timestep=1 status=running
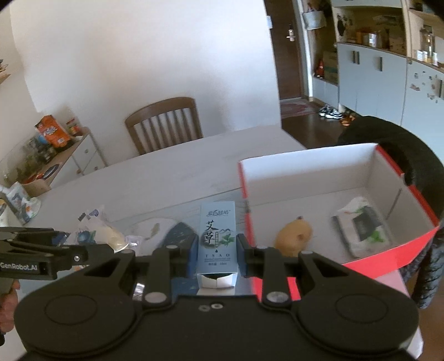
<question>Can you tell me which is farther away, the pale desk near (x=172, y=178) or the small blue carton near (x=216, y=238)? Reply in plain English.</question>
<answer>Between the pale desk near (x=172, y=178) and the small blue carton near (x=216, y=238), the one lying at greater depth is the pale desk.</answer>
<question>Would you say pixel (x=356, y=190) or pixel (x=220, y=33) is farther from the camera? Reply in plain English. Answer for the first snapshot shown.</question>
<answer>Of pixel (x=356, y=190) and pixel (x=220, y=33), the more remote from the camera is pixel (x=220, y=33).</answer>
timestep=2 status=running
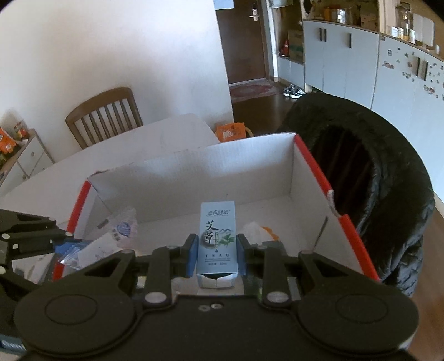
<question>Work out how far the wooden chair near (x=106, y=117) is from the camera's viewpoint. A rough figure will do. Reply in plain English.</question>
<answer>The estimated depth of the wooden chair near (x=106, y=117) from the camera is 107 cm.</answer>
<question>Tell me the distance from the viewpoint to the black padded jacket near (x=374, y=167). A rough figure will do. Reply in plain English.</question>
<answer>From the viewpoint of this photo, the black padded jacket near (x=374, y=167) is 31 cm away.</answer>
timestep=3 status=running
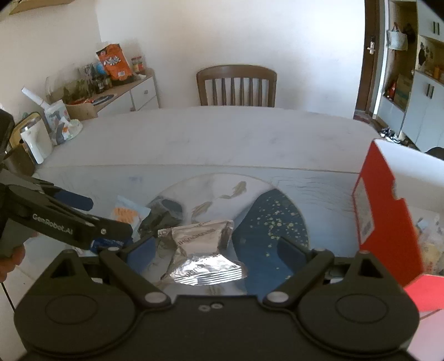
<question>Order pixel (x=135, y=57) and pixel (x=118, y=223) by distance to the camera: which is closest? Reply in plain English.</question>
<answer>Of pixel (x=135, y=57) and pixel (x=118, y=223), the lower depth value goes to pixel (x=118, y=223).</answer>
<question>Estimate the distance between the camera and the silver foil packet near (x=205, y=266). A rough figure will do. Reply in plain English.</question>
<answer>From the lens, the silver foil packet near (x=205, y=266) is about 20 cm away.</answer>
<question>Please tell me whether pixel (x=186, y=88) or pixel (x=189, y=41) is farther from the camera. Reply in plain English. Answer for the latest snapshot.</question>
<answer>Given pixel (x=186, y=88) and pixel (x=189, y=41), the farther one from the lens is pixel (x=186, y=88).</answer>
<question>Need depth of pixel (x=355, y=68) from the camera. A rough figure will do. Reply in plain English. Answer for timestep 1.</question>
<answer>The camera sees pixel (x=355, y=68) at a depth of 156 cm.</answer>
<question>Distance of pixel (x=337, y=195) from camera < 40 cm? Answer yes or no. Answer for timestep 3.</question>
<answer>yes</answer>
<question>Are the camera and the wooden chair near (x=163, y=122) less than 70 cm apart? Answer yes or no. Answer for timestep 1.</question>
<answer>no</answer>
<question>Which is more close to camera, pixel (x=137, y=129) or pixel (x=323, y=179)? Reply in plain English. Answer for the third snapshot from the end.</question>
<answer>In the depth comparison of pixel (x=137, y=129) and pixel (x=323, y=179), the closer one is pixel (x=323, y=179).</answer>
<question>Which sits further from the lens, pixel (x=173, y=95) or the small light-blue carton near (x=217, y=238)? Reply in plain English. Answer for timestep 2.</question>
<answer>Ranking the small light-blue carton near (x=217, y=238) and pixel (x=173, y=95) by depth, the farther comes out as pixel (x=173, y=95).</answer>
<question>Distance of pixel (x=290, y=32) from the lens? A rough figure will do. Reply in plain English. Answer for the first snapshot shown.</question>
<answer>Pixel (x=290, y=32) sits 219 cm from the camera.</answer>
